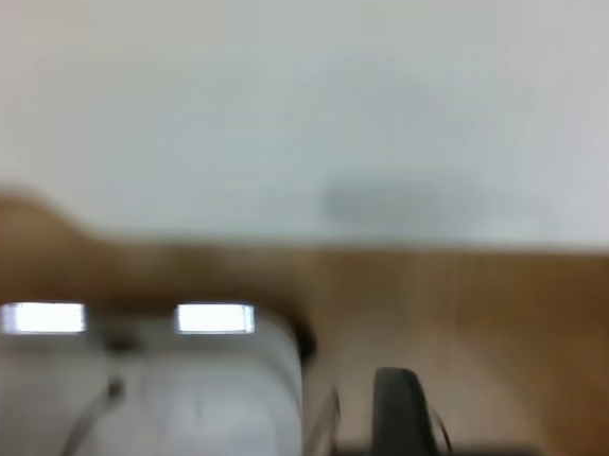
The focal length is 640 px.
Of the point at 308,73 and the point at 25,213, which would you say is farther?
the point at 25,213

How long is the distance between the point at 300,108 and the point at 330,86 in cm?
2.3

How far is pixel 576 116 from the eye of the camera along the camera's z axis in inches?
16.38

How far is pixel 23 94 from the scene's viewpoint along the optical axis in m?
0.407

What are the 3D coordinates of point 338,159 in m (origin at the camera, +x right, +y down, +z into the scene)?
(0.022, -0.044, 0.415)

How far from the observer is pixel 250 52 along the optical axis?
408 mm

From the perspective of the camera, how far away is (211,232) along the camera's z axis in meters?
0.417

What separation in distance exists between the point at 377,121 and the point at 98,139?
17.8cm

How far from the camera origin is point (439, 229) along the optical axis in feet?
1.377

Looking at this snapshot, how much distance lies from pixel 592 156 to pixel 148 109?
0.283 meters

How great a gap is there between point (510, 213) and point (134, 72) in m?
0.256

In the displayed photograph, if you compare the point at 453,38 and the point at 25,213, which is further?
the point at 25,213

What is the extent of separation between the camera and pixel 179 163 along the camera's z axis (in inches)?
16.27

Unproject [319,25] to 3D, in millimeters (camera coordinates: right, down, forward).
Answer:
(9, -126, 407)

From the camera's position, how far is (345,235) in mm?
419

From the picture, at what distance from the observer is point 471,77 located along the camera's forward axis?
41.2 cm

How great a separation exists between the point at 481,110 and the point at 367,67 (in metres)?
0.077

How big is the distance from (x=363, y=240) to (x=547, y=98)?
0.146 metres

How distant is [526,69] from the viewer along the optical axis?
16.24 inches

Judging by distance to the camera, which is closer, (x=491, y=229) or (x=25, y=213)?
(x=491, y=229)

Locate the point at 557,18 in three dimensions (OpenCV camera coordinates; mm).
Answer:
(156, -130, 410)
